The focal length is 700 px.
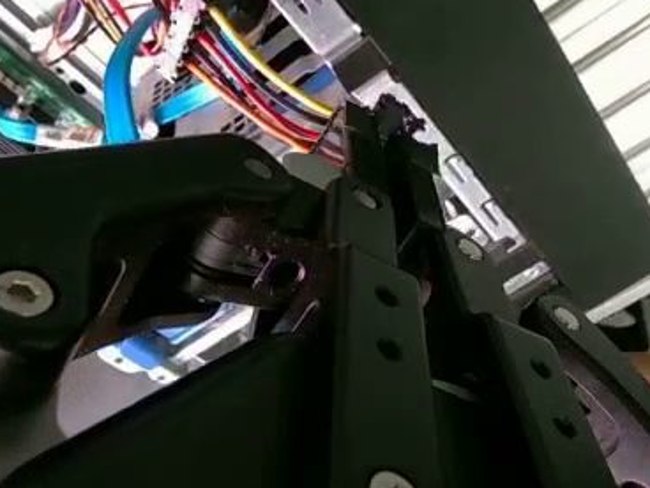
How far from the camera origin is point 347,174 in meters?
0.13

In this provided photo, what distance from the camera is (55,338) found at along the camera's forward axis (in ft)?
0.22

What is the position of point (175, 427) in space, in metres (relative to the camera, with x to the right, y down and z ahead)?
(-0.015, 0.018, 0.070)

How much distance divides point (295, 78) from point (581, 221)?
0.356 ft

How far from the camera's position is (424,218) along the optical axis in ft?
0.43

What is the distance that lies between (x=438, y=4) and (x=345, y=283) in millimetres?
95

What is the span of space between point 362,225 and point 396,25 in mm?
72

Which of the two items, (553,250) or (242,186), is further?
(553,250)

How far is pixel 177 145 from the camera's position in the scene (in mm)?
105

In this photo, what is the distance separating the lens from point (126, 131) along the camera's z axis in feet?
0.54

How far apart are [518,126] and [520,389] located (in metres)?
0.11

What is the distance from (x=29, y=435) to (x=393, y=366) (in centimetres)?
3.9

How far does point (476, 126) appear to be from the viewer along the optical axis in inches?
7.25

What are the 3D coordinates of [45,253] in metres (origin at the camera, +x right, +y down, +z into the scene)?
(-0.030, 0.001, 0.076)

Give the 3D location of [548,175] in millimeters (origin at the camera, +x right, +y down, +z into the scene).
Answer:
(64, -20, 199)

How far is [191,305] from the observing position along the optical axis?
0.11 meters

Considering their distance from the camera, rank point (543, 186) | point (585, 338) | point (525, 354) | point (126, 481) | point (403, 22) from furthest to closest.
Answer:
1. point (543, 186)
2. point (403, 22)
3. point (585, 338)
4. point (525, 354)
5. point (126, 481)

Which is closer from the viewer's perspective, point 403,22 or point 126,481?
point 126,481

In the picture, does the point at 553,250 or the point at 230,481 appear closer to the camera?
the point at 230,481

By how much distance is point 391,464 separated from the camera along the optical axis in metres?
0.07

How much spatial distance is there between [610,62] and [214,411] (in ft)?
1.24

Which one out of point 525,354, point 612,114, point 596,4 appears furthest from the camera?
point 612,114

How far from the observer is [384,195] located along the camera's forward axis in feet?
0.40
